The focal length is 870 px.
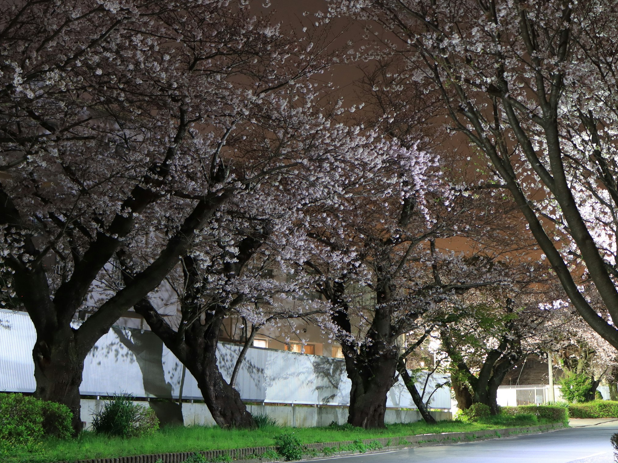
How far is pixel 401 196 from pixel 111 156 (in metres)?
11.5

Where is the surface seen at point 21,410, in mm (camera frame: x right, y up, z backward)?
(-4700, -2942, -14936)

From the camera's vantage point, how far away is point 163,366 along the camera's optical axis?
2468cm

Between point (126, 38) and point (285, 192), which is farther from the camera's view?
point (285, 192)

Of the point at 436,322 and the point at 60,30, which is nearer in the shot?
the point at 60,30

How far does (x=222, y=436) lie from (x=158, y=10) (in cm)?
988

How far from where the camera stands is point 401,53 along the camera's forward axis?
40.7 feet

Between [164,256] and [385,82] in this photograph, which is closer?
[164,256]

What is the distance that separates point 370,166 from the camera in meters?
21.6

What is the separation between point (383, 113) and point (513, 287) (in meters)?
8.76

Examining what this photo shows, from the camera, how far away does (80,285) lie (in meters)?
17.5

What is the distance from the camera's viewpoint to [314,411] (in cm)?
3206

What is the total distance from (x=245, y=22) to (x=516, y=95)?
872 centimetres

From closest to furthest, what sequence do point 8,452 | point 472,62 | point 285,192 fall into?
1. point 472,62
2. point 8,452
3. point 285,192

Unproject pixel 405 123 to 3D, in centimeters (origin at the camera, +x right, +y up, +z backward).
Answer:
(313, 349, -2780)

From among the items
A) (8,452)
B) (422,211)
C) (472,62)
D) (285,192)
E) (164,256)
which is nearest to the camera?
(472,62)

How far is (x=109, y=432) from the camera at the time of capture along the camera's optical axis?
18.9 metres

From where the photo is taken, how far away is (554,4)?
34.3 feet

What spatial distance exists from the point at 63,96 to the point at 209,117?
3996mm

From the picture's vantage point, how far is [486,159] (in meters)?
14.1

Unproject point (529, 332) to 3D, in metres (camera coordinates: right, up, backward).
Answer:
(9.39, -4.32, -36.48)

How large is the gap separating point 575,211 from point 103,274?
16.7 m

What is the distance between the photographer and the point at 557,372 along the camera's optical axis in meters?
72.2
